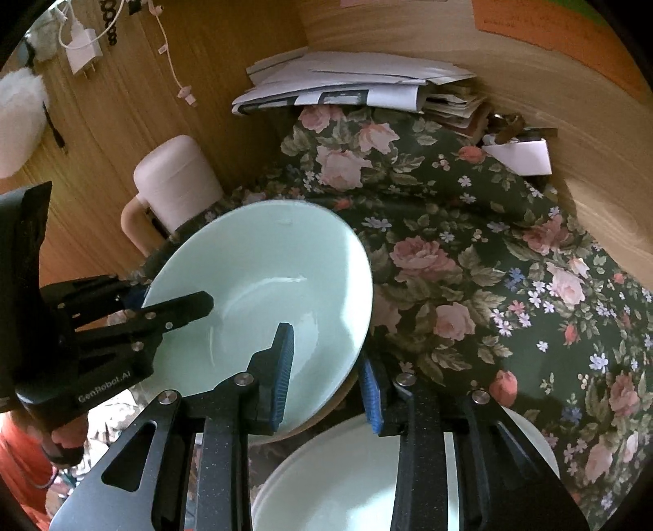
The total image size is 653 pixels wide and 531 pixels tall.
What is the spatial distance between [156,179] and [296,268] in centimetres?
16.8

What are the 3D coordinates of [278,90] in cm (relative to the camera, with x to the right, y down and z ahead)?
(-4.0, -17.7, 19.9)

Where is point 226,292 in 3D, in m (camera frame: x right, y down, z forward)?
(-0.066, 0.016, 0.171)

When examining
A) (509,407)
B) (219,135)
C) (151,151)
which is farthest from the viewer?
(219,135)

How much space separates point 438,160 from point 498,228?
0.10 m

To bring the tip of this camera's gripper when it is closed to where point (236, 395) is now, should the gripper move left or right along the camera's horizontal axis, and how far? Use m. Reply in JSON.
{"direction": "left", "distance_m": 0.027}

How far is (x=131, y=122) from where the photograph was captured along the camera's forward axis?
0.18 meters

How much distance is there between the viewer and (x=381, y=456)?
0.12 metres

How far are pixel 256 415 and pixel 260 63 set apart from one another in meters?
0.38

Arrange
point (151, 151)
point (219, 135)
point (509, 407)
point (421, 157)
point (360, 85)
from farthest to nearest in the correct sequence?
point (219, 135), point (151, 151), point (421, 157), point (360, 85), point (509, 407)

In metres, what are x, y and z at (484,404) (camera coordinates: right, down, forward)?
(0.052, 0.043, 0.058)

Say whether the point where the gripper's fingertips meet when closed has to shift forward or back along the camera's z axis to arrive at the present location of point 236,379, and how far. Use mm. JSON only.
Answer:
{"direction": "back", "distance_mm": 54}

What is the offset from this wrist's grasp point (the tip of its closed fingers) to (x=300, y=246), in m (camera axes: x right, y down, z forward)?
(-0.013, -0.051, 0.026)

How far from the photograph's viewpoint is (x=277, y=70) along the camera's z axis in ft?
0.87

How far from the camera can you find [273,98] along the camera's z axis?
0.677 ft

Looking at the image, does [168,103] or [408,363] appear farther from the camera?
[168,103]

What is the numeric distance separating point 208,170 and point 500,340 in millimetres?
315

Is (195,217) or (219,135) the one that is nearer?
(195,217)

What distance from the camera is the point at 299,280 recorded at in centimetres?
16.1

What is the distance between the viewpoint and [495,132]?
0.598ft

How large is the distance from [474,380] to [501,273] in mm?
101

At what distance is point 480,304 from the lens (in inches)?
6.84

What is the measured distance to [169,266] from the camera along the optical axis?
0.15 meters

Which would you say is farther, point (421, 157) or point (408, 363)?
point (421, 157)

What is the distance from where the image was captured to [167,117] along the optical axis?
211mm

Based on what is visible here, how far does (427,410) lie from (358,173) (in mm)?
214

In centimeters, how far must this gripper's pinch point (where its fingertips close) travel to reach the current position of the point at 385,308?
8.5
